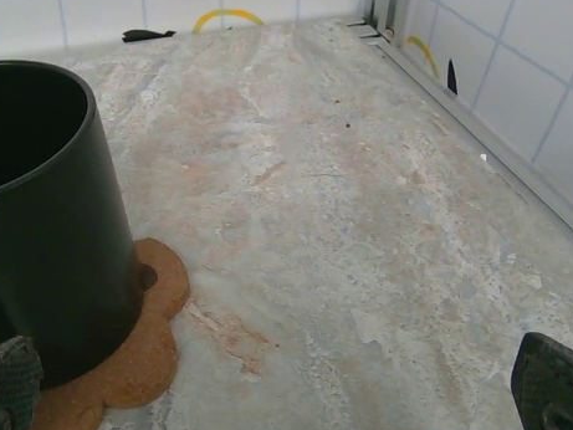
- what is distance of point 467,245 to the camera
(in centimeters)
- 25.4 cm.
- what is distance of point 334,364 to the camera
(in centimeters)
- 20.4 cm.
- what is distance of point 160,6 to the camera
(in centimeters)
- 44.2 cm.
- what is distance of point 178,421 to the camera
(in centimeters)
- 18.5 cm.
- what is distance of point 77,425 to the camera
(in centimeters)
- 17.8 cm.
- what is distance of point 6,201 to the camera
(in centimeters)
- 12.5 cm.
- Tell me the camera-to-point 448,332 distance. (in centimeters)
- 21.7 cm.
